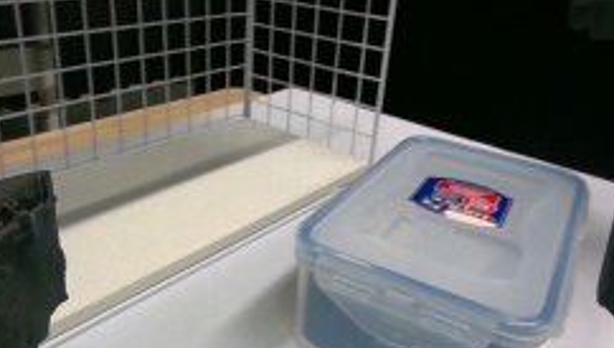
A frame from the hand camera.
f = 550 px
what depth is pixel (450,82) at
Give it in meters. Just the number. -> 0.674
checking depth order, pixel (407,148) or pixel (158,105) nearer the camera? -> pixel (407,148)
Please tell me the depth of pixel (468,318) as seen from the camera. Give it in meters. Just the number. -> 0.231
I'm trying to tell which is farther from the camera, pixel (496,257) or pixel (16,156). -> pixel (16,156)
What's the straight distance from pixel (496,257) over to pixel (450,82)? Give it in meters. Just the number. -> 0.438
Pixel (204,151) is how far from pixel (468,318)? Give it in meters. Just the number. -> 0.314
